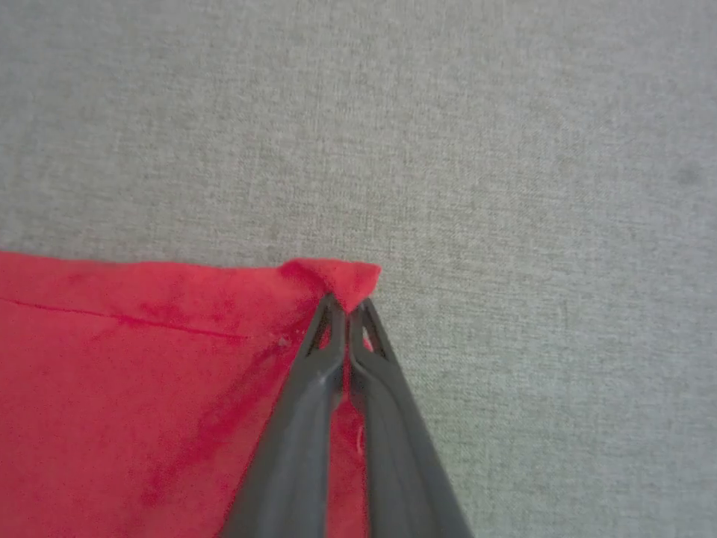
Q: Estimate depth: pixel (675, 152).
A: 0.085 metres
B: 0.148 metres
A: B
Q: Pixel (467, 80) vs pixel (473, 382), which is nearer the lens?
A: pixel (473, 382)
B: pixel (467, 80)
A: A
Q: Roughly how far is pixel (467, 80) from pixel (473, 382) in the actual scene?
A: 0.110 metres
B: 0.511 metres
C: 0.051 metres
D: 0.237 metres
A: A
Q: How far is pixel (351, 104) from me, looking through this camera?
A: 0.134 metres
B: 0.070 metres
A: A
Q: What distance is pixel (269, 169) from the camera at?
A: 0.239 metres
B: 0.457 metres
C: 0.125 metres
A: C
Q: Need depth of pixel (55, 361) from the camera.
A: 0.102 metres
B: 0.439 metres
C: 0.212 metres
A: A
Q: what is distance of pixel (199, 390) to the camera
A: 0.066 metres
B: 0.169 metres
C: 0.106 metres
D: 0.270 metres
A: C
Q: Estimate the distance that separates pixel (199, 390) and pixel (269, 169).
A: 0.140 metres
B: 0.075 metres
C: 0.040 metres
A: B
